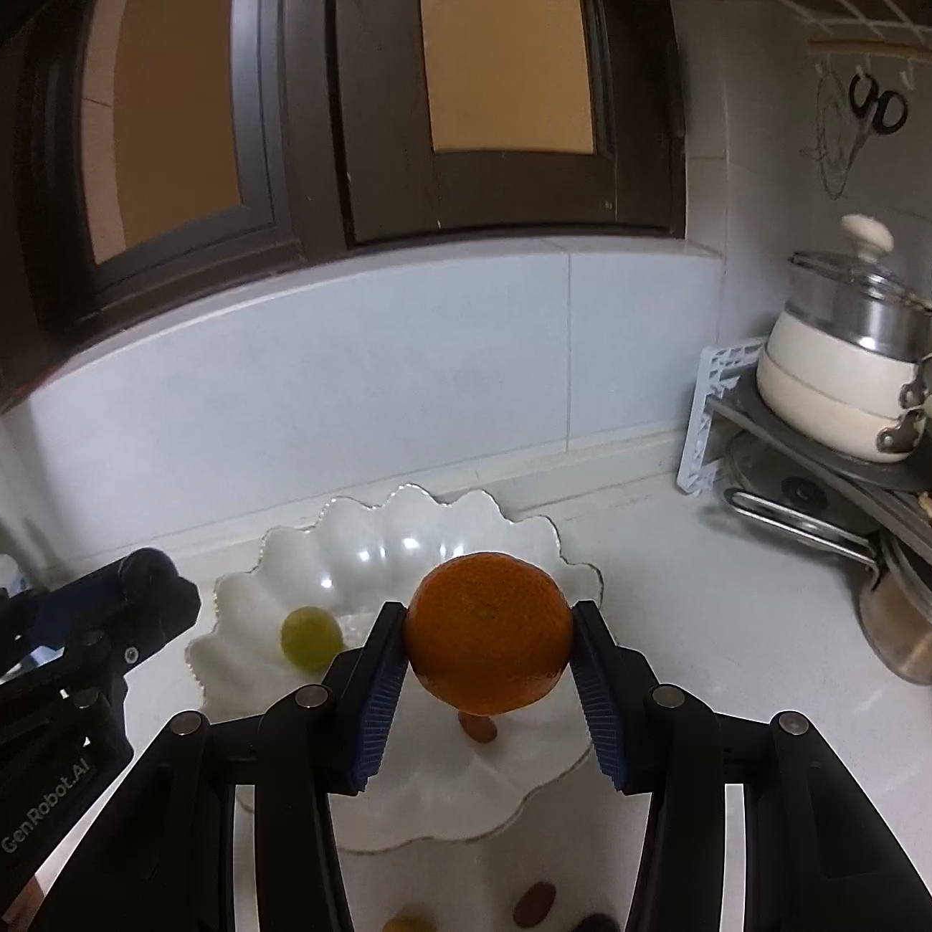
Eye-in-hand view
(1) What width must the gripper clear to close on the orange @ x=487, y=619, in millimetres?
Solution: 42 millimetres
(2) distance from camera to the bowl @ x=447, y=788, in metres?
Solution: 0.22 metres
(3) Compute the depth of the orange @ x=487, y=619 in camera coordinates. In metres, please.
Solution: 0.10 metres
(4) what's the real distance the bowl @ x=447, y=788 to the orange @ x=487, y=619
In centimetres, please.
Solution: 19 centimetres
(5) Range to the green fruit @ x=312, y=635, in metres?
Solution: 0.28 metres
